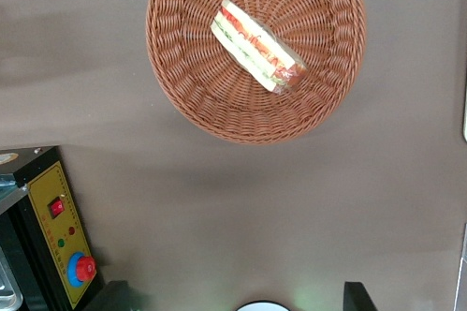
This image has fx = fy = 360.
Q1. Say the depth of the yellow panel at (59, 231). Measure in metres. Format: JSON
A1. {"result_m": 0.574}

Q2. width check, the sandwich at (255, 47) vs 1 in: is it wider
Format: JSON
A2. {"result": true}

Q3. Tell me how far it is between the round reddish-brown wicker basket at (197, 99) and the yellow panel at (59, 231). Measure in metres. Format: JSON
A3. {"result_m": 0.307}

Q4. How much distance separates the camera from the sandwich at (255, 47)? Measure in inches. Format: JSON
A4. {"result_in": 17.5}

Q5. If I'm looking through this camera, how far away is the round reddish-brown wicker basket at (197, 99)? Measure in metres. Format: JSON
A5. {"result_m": 0.540}

